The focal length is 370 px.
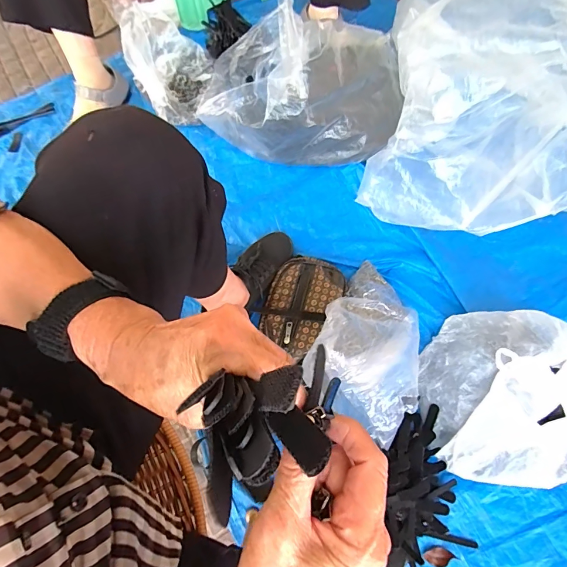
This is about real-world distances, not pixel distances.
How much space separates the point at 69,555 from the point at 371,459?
0.213m

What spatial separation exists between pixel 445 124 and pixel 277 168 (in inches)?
13.87

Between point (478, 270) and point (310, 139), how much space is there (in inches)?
17.18

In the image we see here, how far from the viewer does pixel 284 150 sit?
780 mm

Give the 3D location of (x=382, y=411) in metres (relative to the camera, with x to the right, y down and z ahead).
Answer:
(0.155, 0.201, 0.557)

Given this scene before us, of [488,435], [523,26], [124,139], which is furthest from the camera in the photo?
[523,26]

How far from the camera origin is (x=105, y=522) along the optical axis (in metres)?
0.272

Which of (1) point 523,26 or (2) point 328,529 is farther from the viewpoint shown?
(1) point 523,26

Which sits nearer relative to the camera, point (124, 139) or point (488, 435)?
point (124, 139)

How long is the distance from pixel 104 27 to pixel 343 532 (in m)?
1.176

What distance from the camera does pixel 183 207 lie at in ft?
1.123

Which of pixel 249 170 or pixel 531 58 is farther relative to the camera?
pixel 249 170

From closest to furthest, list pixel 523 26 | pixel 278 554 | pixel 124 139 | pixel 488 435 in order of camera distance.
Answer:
pixel 278 554
pixel 124 139
pixel 488 435
pixel 523 26

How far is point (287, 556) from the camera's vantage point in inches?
6.84

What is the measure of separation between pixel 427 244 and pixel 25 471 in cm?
71.6

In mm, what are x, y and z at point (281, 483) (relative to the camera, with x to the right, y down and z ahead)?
(0, 104, 188)

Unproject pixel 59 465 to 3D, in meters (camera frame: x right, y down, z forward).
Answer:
(-0.169, 0.139, 0.287)

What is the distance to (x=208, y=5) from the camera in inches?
34.86

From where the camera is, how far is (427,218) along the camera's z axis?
712 millimetres

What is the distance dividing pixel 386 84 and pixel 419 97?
0.506 feet

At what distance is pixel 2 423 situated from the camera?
0.295 m

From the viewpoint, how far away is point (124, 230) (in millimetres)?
343

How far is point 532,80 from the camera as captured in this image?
1.968 feet
